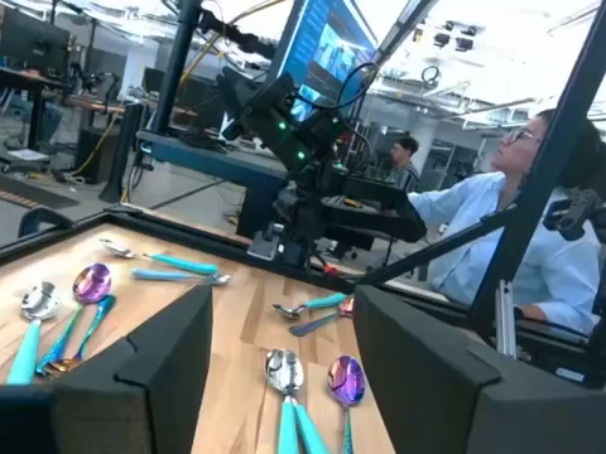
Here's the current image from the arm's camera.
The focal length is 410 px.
Which is horizontally closer to the image's left edge, the silver spoon near (x=282, y=366) or the iridescent purple spoon near (x=94, y=281)?
(A) the iridescent purple spoon
(B) the silver spoon
A
If the iridescent purple spoon near (x=94, y=281) should be pushed toward the silver spoon near (x=282, y=366), do the fingers go on its right or left side in the camera image?
(A) right
(B) left
B
In a depth map where nearer surfaces are rendered brighter, which of the iridescent purple spoon near (x=94, y=281) or the teal handle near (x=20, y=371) would appear darker?
(A) the teal handle
(B) the iridescent purple spoon
B
If the teal handle were slid left in the camera's view with the gripper held still, would the two get closer?
(A) no
(B) yes
A
After a vertical cut through the gripper's center, which piece, right or left, should I keep to hold on to the teal handle?
(A) left
(B) right
A
